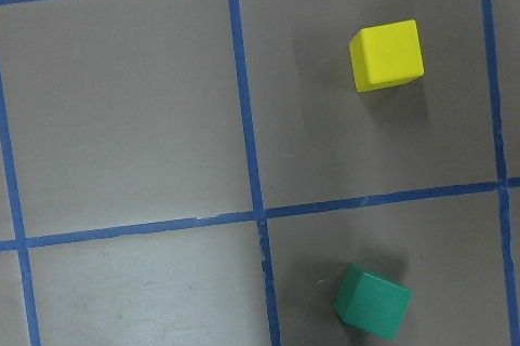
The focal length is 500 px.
From the image, the width of the green cube at <373, 302> is estimated at 2.5 inches.
The straight-line distance between the yellow cube at <386, 54> and the green cube at <373, 302> is 8.7 inches.
